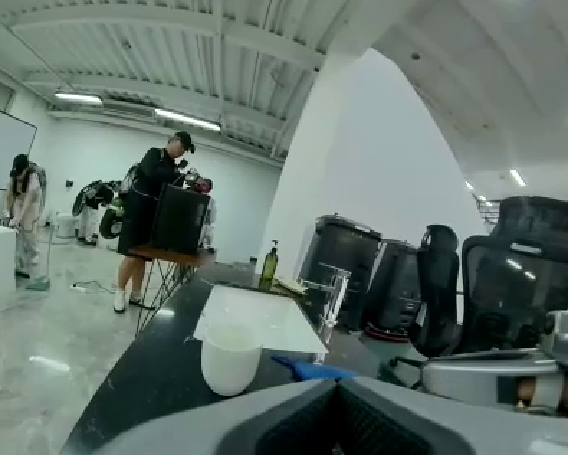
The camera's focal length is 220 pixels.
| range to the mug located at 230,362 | 23.7 centimeters |
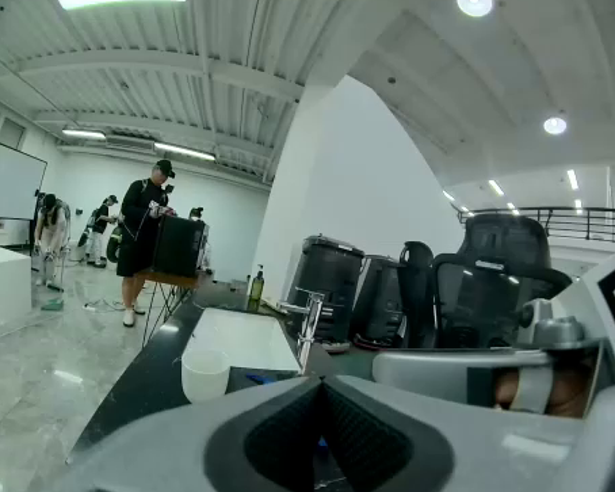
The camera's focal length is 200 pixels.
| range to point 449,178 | 446.0 centimeters |
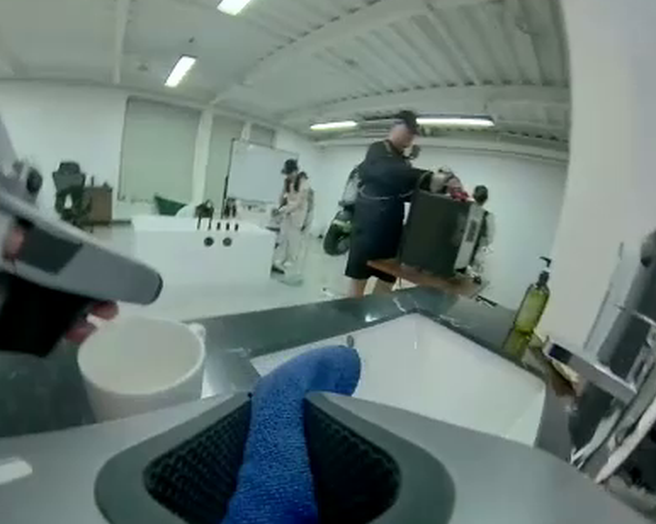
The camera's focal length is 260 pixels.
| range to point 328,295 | 291.0 centimeters |
